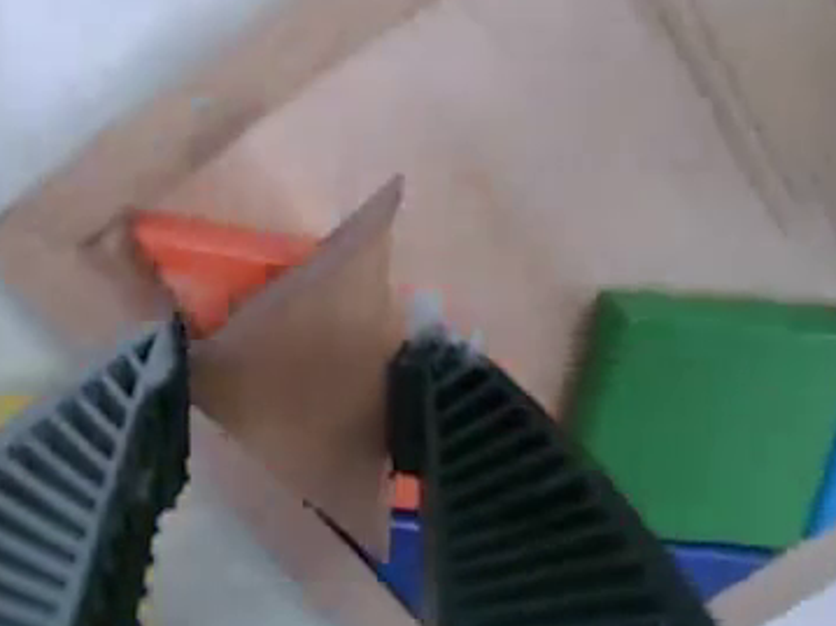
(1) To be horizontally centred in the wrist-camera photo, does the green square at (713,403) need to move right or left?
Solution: Left
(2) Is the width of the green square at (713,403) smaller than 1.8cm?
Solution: No
